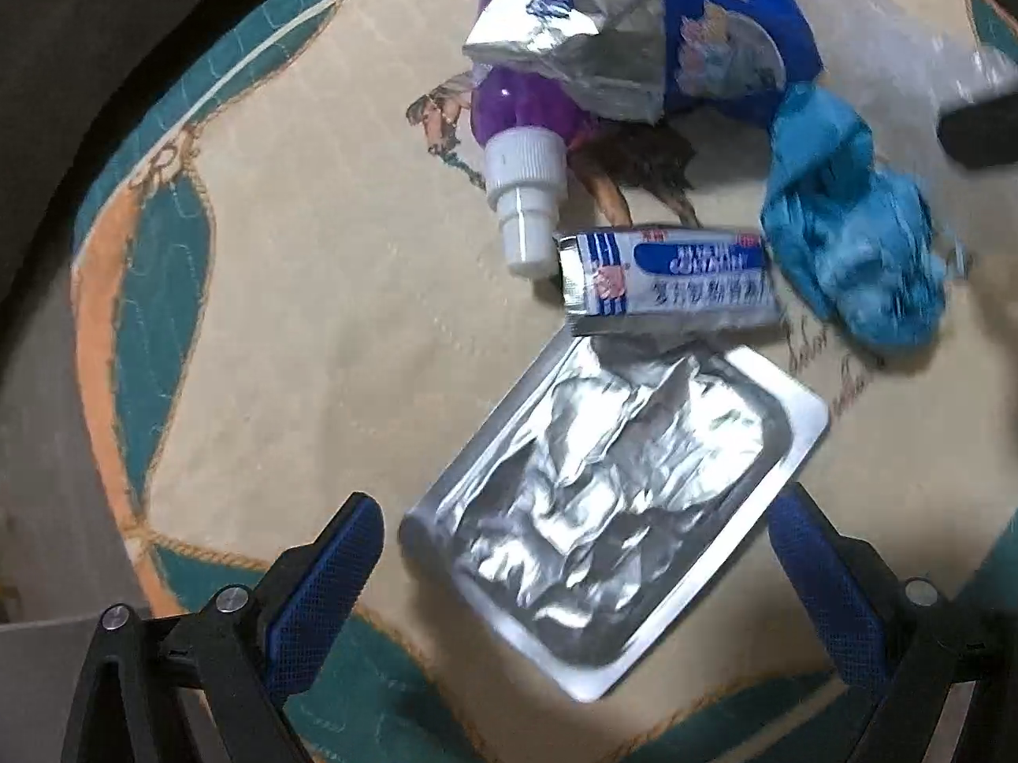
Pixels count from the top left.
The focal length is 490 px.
Between the flat silver foil blister tray near (618, 517) and the crumpled blue tissue, the tinier object in reality is the crumpled blue tissue.
The crumpled blue tissue, compared to the white nozzle, appears on the right side in the image.
The horizontal direction the crumpled blue tissue must move in the image to reach the small blue-and-white foil sachet is left.
In this picture, the crumpled blue tissue is positioned, with respect to the flat silver foil blister tray near (618, 517), to the right.
The way the crumpled blue tissue must go, vertically in the frame, to land at the flat silver foil blister tray near (618, 517) is down.
the on-screen vertical direction for getting the small blue-and-white foil sachet to the white nozzle is up
